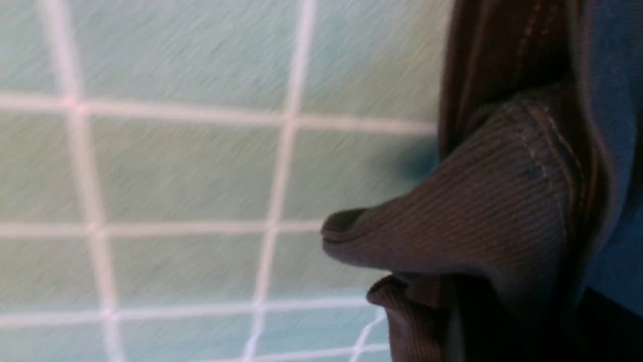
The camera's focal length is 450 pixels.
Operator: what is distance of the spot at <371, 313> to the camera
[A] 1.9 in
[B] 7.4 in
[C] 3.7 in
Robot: B
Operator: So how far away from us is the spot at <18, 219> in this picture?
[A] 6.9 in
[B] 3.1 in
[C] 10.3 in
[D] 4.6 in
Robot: D
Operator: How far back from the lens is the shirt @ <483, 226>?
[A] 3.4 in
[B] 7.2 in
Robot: A
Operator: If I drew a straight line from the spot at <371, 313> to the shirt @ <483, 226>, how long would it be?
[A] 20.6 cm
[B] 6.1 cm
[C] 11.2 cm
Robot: C
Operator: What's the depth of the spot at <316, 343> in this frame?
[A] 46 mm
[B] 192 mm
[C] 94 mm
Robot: B
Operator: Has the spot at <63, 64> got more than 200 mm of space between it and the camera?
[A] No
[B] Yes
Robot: A
